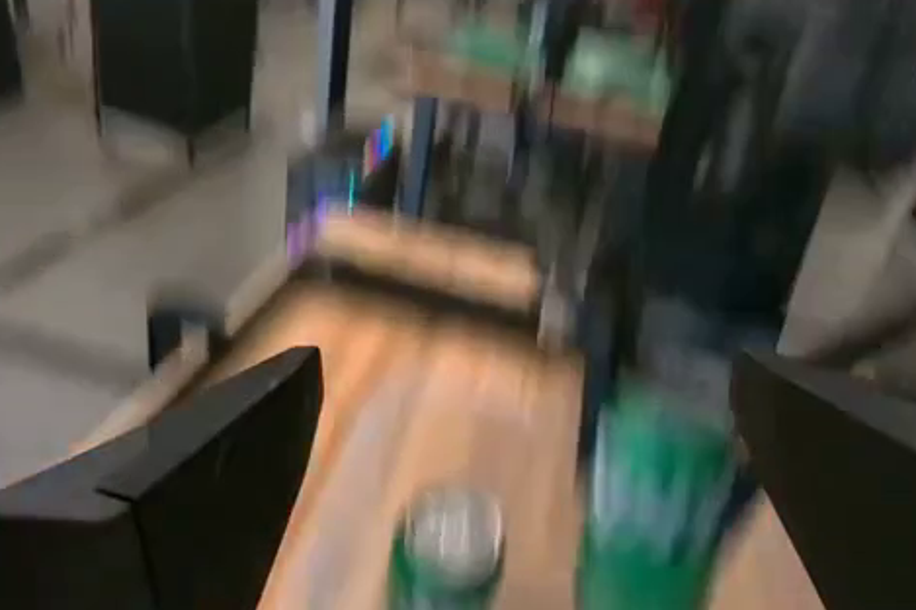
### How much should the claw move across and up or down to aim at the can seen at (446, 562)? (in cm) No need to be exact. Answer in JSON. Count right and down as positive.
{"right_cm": -3, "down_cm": 20}

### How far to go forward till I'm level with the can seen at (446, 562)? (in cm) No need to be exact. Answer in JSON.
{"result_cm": 16}

